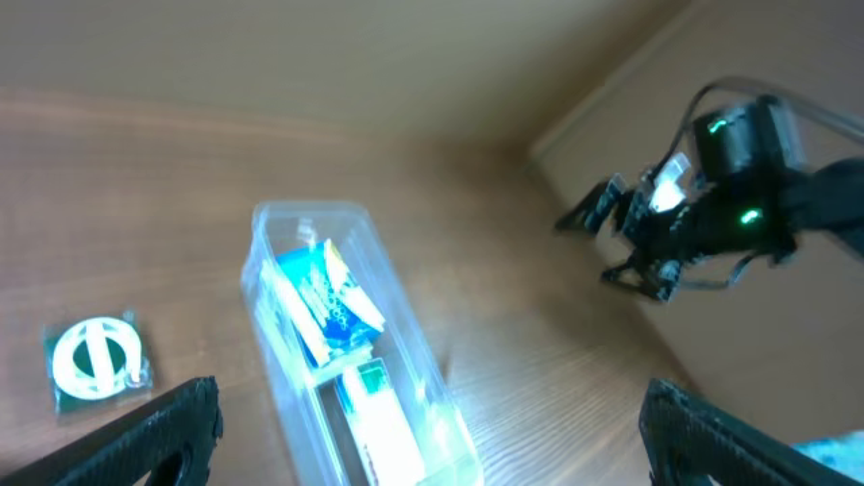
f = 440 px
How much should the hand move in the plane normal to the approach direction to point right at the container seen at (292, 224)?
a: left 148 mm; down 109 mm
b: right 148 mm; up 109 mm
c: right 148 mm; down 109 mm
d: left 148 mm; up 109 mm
a
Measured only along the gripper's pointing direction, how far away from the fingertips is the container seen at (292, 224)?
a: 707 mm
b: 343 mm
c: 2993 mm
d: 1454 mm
b
